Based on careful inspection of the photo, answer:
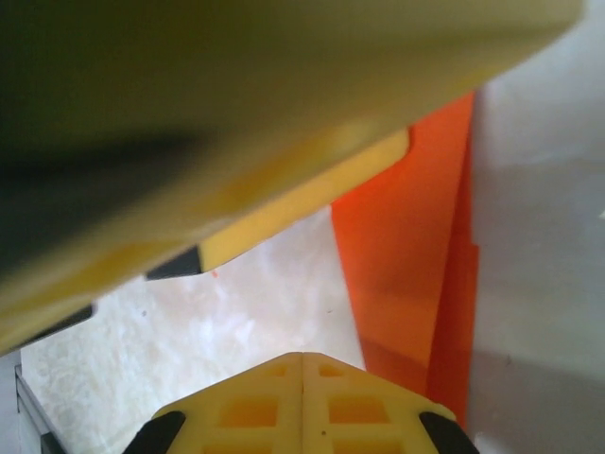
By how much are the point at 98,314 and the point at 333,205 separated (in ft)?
0.77

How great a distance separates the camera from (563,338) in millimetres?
75

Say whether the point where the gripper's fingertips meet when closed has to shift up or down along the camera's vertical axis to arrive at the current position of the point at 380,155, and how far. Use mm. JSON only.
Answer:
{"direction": "up", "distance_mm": 54}

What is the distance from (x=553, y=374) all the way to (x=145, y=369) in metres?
0.21

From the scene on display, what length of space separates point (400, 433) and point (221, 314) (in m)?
0.12

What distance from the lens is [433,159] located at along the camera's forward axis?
3.60 inches

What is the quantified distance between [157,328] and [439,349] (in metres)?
0.16

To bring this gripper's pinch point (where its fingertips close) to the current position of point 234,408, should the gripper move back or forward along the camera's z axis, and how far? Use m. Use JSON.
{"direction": "back", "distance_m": 0.023}

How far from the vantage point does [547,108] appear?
2.95 inches

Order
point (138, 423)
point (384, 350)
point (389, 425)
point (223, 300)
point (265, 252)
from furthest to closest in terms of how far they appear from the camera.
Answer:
1. point (138, 423)
2. point (223, 300)
3. point (265, 252)
4. point (384, 350)
5. point (389, 425)

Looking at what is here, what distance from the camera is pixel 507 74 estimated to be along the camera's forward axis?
0.08 meters

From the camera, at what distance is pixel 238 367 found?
0.15 metres

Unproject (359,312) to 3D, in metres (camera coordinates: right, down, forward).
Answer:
(0.017, 0.024, 0.110)

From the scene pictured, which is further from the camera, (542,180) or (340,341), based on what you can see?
(340,341)

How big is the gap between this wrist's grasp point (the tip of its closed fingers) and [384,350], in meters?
0.03

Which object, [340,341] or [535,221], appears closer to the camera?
[535,221]

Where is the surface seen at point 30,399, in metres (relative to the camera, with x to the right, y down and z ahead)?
(-0.352, 0.218, 0.475)

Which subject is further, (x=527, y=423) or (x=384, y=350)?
(x=384, y=350)

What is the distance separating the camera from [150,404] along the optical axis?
0.22 metres

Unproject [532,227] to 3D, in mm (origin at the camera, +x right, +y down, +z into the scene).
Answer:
(49, -1, 78)

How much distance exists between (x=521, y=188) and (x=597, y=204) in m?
0.01

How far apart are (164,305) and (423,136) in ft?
0.53

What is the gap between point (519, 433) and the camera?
0.269 ft

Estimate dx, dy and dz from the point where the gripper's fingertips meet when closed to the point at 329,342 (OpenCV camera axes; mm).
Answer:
(8, 1, 26)

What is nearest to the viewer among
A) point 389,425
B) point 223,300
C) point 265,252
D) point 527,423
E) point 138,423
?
point 389,425

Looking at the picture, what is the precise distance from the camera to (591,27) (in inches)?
2.74

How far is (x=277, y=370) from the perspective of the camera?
8.1 centimetres
